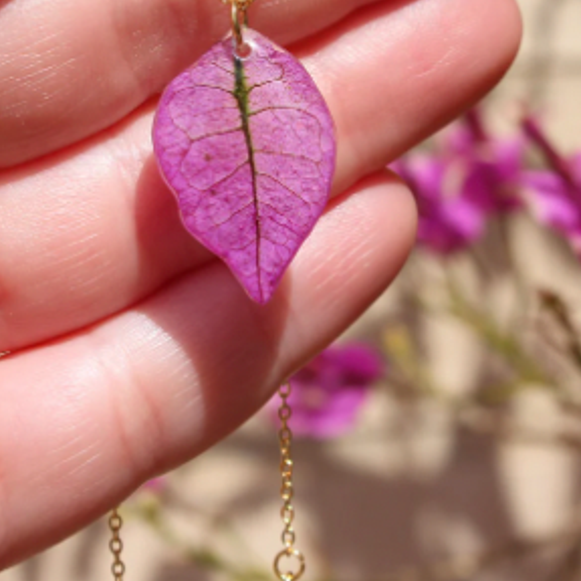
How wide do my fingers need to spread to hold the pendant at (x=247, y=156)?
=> 0.021m
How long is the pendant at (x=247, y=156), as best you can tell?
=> 0.033m
